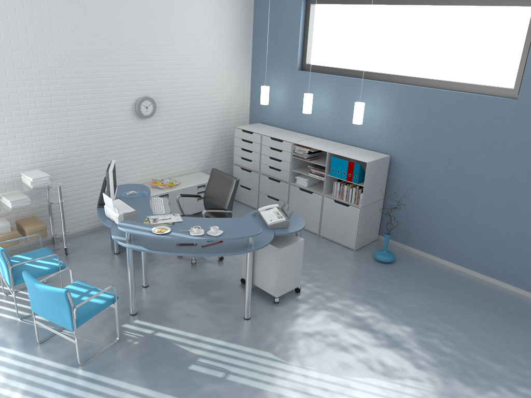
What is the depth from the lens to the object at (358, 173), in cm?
553.6
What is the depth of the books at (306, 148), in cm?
606.5
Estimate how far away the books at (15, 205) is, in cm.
486.6
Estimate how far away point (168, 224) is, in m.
4.401
